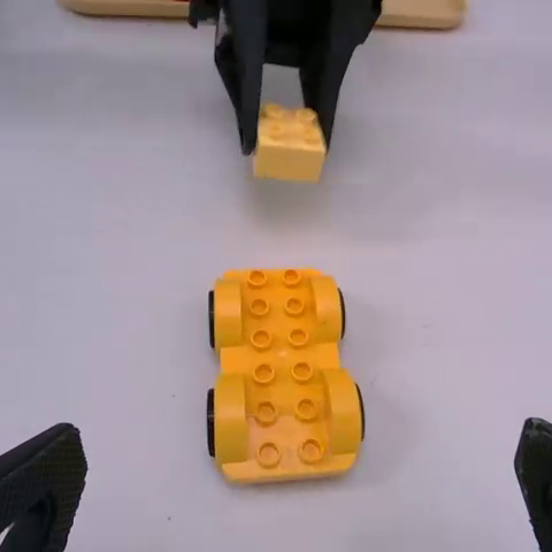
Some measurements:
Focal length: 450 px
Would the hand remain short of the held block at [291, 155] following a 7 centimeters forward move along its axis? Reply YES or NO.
YES

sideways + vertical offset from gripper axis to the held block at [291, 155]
left: 0.3 centimeters and up: 3.4 centimeters

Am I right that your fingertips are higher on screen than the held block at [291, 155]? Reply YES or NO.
NO

